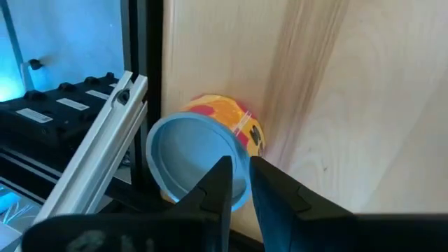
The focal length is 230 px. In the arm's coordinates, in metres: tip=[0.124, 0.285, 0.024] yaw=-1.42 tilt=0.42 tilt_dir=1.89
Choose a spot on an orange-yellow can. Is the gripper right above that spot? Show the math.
Orange-yellow can: pixel (209, 151)
Spot straight below the gripper: (247, 160)
Gap right in the picture ≈ -0.024 m
Gap up in the picture ≈ -0.004 m
Picture right, in the arm's axes = (cos(yaw), sin(yaw)) = (cos(-1.42), sin(-1.42)) = (0.150, -0.989)
Picture up, in the arm's axes = (-sin(yaw), cos(yaw)) = (0.989, 0.150)
Move = gap right * picture right + gap up * picture up = -0.024 * (0.150, -0.989) + (-0.004) * (0.989, 0.150) = (-0.008, 0.023) m
Goal = tip + move = (0.124, 0.285) + (-0.008, 0.023) = (0.116, 0.308) m
Length of the move = sqrt((-0.008)^2 + 0.023^2) = 0.024 m
Lined up (within 0.02 m)? 0.024 >= 0.02, so no
